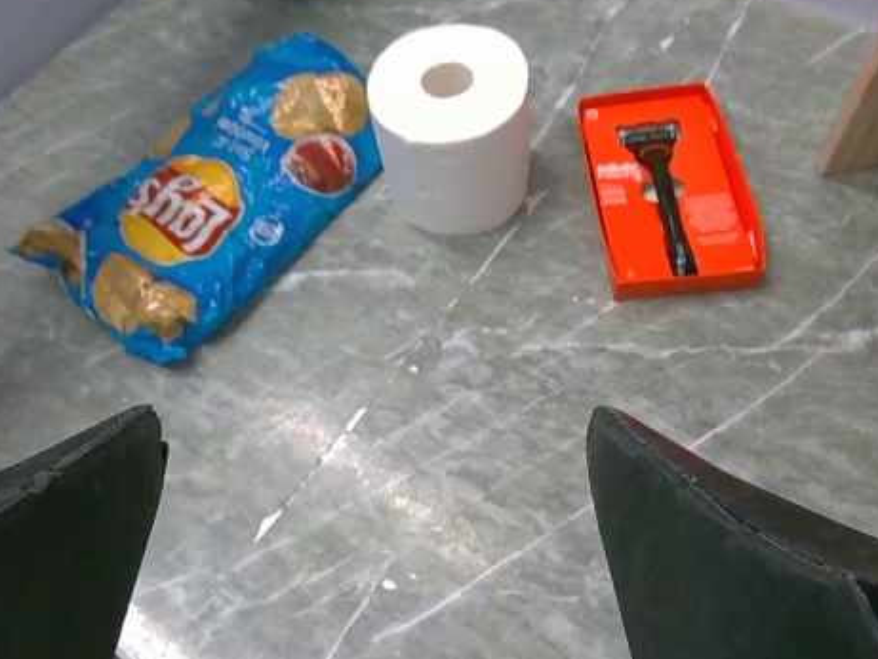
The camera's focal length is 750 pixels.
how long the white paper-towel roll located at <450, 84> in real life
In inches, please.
~5.6 inches
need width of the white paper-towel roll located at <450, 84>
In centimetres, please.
~10.2 centimetres
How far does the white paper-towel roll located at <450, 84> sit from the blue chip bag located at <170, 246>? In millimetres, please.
~236 millimetres
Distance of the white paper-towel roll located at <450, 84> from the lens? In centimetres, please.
~51.0 centimetres
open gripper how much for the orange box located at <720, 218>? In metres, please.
~0.102 metres
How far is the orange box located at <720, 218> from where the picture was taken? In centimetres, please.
~51.5 centimetres
